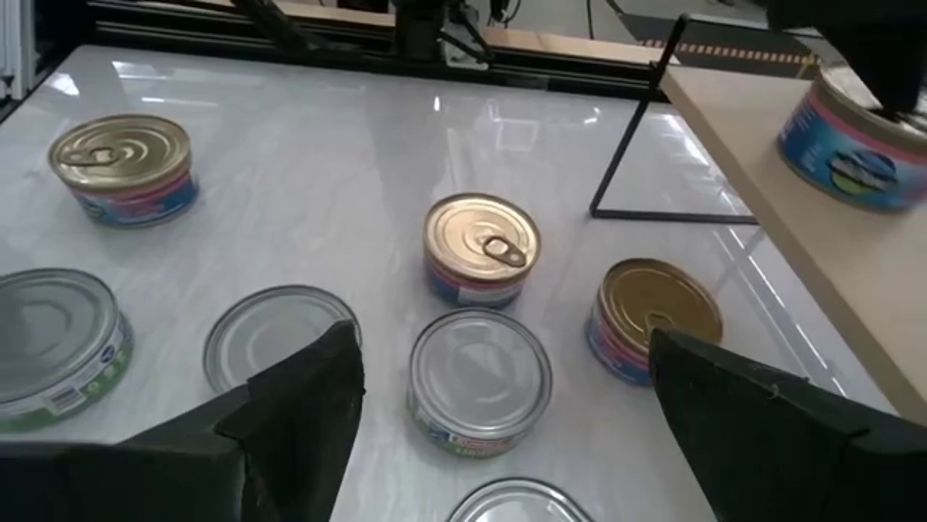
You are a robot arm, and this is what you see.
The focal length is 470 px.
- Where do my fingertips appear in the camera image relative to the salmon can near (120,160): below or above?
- Below
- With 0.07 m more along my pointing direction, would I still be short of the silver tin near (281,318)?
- Yes
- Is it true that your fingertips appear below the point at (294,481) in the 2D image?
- No
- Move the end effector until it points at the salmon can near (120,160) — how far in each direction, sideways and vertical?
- 0.266 m to the left, 0.007 m up
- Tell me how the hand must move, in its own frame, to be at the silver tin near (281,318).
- 0.125 m to the left, 0.074 m down, 0.157 m forward
